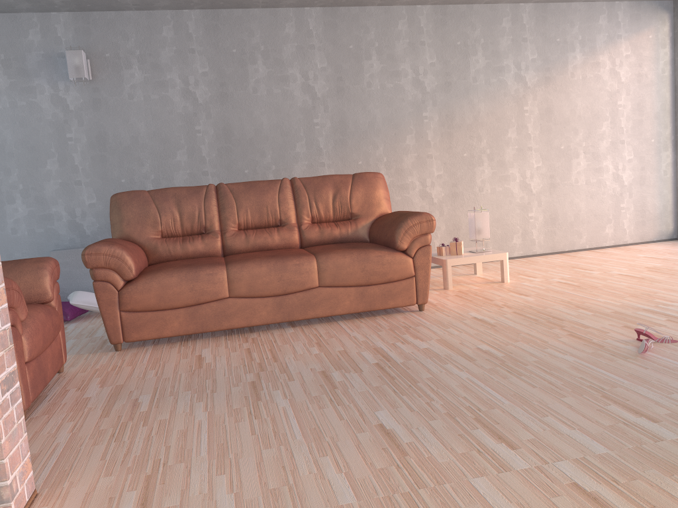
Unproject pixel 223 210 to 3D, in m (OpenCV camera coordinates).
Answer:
(-0.83, -0.31, 4.24)

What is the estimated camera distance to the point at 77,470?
196 cm

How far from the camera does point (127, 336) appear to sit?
11.4 feet

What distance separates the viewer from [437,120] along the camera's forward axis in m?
5.59

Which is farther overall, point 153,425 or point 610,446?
point 153,425

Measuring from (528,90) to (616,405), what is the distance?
170 inches

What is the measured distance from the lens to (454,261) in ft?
14.9

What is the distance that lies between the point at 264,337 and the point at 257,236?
2.95ft

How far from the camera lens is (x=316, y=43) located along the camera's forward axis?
5.28 metres

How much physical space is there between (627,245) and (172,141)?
15.3 feet

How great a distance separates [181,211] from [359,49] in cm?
237

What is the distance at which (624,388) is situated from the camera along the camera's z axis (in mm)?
2270

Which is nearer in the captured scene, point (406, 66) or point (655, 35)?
point (406, 66)

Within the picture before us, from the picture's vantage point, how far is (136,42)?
16.3 ft

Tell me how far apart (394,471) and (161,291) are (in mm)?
2140

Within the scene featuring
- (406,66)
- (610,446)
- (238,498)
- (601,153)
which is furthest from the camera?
(601,153)

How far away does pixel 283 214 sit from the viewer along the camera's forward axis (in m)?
4.30

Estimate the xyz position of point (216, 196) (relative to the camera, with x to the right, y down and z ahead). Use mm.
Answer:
(-899, -424, 4297)

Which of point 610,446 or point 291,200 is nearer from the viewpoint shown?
point 610,446

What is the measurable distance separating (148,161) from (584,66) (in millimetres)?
4304

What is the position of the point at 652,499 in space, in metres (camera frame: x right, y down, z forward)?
(0.81, 0.63, 1.51)

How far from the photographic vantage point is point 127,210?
4.11 m

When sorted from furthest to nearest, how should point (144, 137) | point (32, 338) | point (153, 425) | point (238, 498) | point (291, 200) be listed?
1. point (144, 137)
2. point (291, 200)
3. point (32, 338)
4. point (153, 425)
5. point (238, 498)
